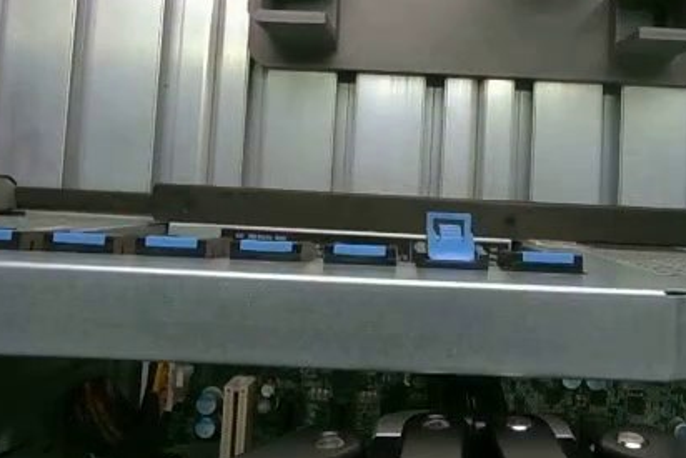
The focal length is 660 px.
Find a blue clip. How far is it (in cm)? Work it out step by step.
Pixel: (450, 230)
Edges: (427, 236), (473, 236)
Size in the image = 473 − 427 = 46 px
Actual size ≈ 1.1 cm
Distance from the camera = focal length × actual size / size in the image = 660 × 1.1 / 46 = 15.8 cm
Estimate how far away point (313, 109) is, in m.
0.295
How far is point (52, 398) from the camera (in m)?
0.199
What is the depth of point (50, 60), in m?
0.294
